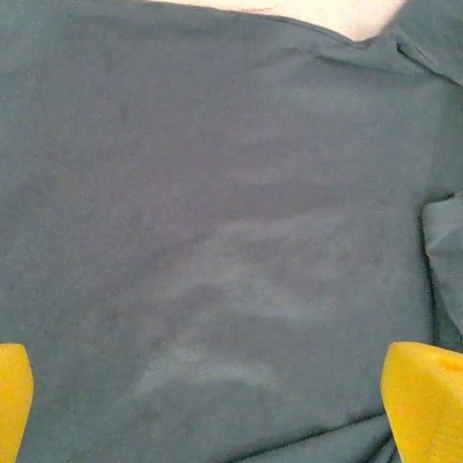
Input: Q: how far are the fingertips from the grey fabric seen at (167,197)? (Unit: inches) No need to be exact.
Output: 7 inches
